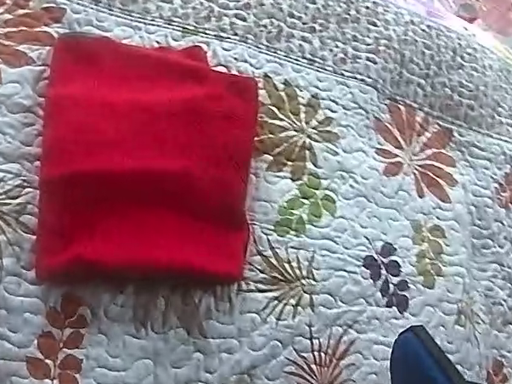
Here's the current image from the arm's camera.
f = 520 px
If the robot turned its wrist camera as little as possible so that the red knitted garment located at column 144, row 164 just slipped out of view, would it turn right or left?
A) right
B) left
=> A) right
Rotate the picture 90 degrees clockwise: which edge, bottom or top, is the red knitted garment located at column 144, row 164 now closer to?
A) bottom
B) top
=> B) top
